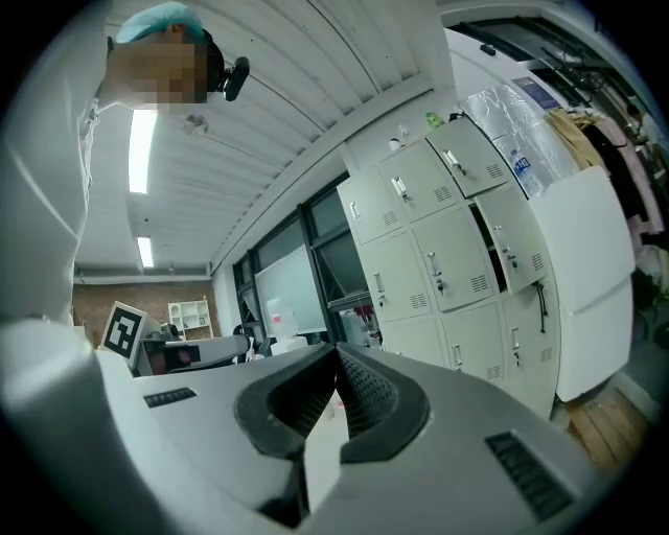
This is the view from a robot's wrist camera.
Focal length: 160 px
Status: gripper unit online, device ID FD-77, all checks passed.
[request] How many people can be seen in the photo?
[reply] There is one person in view.
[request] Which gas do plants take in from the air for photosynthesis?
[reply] Carbon dioxide
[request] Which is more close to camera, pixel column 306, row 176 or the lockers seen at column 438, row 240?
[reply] the lockers seen at column 438, row 240
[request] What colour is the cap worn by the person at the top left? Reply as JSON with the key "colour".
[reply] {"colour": "turquoise"}
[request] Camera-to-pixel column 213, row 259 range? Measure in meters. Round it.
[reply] approx. 3.5 metres
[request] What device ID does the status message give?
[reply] FD-77
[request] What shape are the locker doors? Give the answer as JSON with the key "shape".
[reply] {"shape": "rectangular"}
